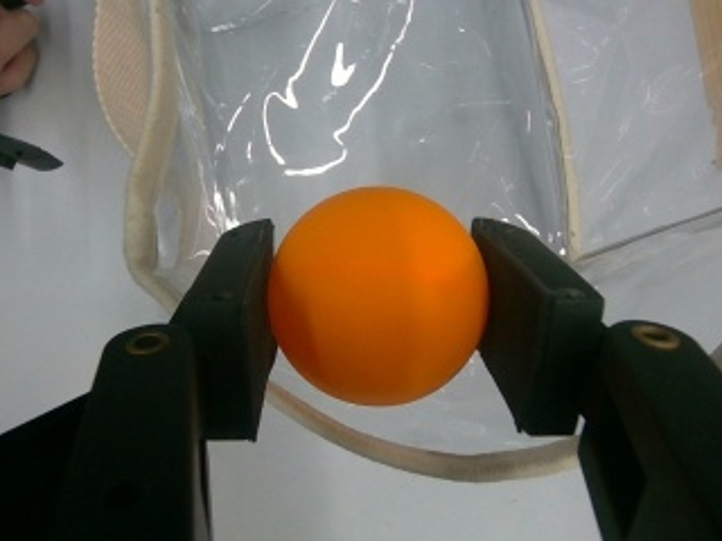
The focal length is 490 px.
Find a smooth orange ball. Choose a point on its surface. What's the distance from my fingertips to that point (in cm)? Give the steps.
Where the fingertips would meet: pixel (376, 308), depth ≈ 11.2 cm
Smooth orange ball: pixel (380, 278), depth ≈ 9.0 cm
Ahead = object depth - fingertip depth = 9.0 - 11.2 = -2.2 cm
Right of the fingertips ≈ -0.1 cm
Down from the fingertips ≈ -0.7 cm
Distance = sqrt(ahead^2 + right^2 + down^2) = sqrt((-2.2)^2 + (-0.1)^2 + (-0.7)^2) = 2.3 cm
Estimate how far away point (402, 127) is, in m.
0.322
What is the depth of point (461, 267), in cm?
9.4
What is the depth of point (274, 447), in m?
0.305
